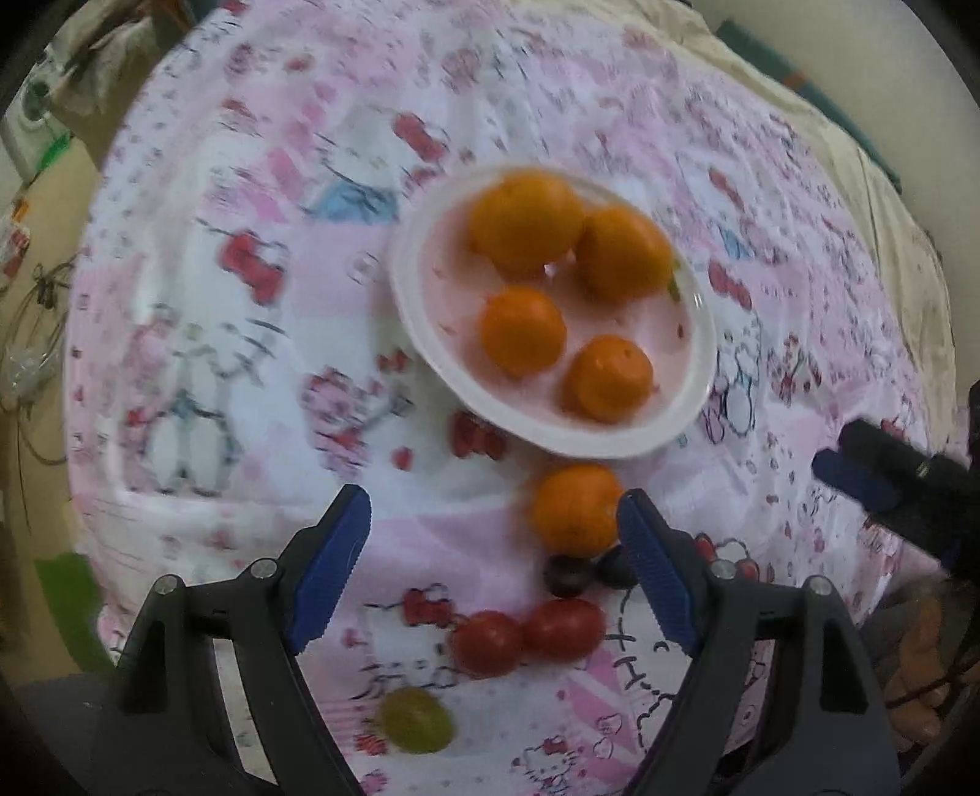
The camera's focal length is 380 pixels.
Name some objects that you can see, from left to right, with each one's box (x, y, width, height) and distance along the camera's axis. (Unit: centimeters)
white plate: [387, 164, 330, 296], 19.1 cm
red cherry tomato: [450, 610, 74, 68], 12.7 cm
orange fruit: [469, 169, 116, 111], 17.6 cm
orange fruit: [480, 286, 87, 92], 16.3 cm
red cherry tomato: [524, 598, 82, 65], 13.7 cm
orange fruit: [530, 464, 95, 94], 14.9 cm
dark grape: [544, 555, 50, 43], 15.3 cm
orange fruit: [565, 335, 89, 89], 16.8 cm
orange fruit: [575, 205, 99, 98], 18.8 cm
dark grape: [595, 545, 43, 45], 15.7 cm

